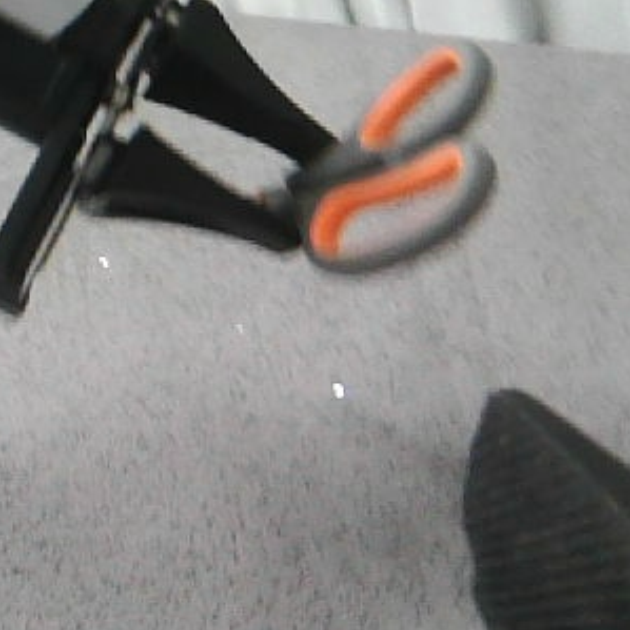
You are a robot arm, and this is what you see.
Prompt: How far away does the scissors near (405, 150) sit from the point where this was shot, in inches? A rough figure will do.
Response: Roughly 13 in

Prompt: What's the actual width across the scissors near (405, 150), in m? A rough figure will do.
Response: Roughly 0.07 m

